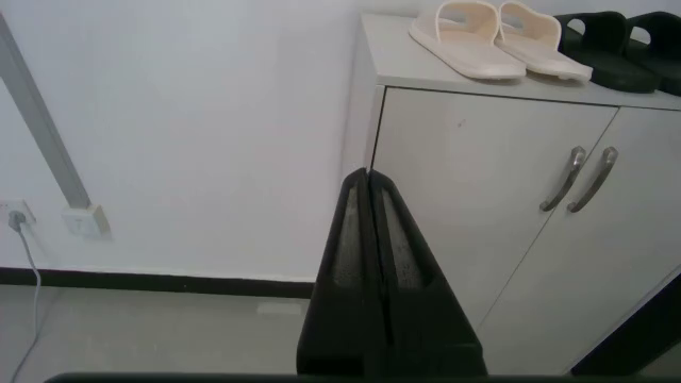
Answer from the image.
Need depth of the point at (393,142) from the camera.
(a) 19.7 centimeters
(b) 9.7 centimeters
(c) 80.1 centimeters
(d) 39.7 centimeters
(d) 39.7 centimeters
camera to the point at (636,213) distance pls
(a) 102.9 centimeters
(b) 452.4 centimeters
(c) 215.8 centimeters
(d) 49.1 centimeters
(d) 49.1 centimeters
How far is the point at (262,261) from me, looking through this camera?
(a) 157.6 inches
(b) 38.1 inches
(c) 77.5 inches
(b) 38.1 inches
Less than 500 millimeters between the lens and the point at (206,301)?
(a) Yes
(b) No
(b) No
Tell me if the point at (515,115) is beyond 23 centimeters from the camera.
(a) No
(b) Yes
(b) Yes
